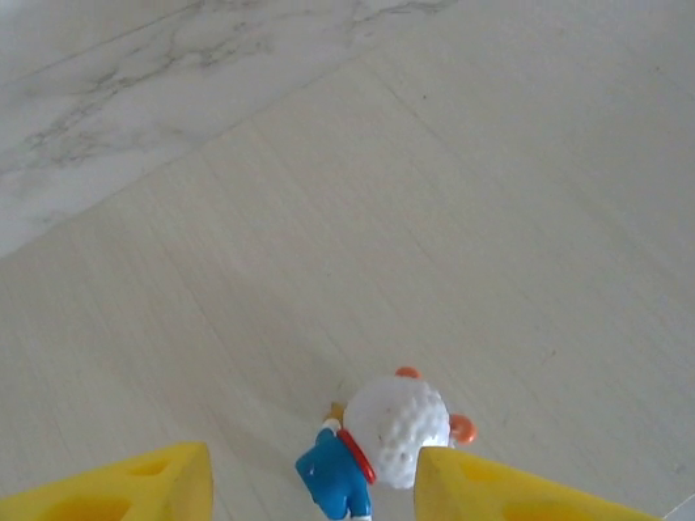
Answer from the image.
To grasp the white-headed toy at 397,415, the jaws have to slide right.
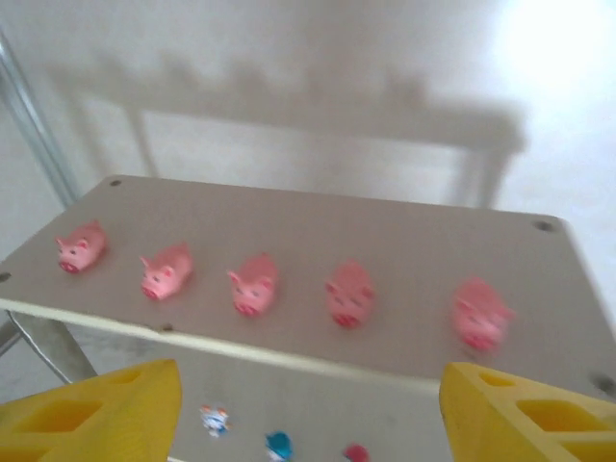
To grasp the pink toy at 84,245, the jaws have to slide left.
